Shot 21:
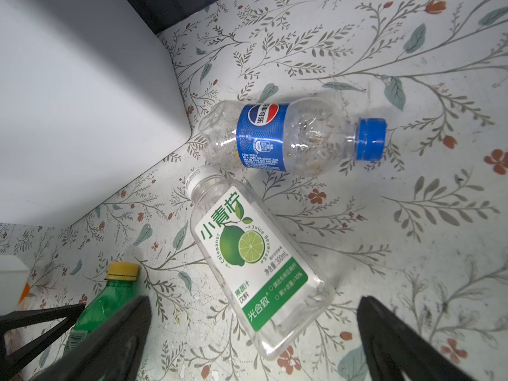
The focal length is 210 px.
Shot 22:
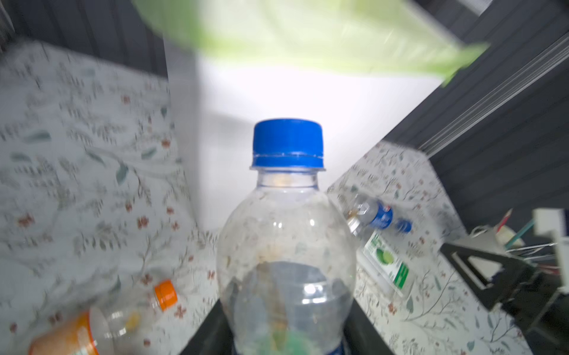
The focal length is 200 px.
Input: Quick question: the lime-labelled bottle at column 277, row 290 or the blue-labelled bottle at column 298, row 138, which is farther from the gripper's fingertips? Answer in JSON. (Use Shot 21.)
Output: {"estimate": "blue-labelled bottle"}
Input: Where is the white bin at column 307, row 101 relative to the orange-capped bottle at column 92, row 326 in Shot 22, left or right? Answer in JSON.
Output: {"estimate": "right"}
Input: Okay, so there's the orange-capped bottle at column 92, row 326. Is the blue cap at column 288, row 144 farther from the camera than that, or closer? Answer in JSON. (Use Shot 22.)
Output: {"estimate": "closer"}
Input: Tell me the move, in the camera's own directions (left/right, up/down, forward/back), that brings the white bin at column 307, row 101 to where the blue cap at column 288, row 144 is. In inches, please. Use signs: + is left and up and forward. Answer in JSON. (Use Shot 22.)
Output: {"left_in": 0.7, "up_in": -1.8, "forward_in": -3.4}
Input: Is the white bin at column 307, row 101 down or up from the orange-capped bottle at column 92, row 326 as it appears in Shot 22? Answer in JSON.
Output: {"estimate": "up"}
